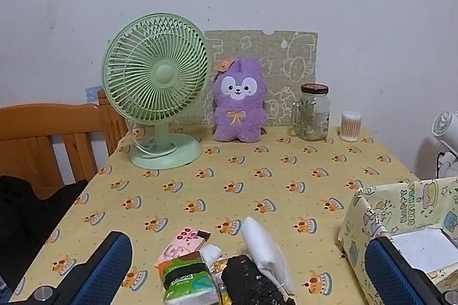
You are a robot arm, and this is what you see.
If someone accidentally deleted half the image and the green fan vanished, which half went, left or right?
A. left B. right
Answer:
A.
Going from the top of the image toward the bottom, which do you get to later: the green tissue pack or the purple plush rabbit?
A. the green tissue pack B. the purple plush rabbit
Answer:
A.
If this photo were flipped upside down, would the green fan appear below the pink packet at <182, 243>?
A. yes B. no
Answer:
A.
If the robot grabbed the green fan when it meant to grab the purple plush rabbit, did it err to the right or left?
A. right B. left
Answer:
B.
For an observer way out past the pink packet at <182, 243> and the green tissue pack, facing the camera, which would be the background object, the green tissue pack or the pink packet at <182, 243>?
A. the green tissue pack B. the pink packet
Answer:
A.
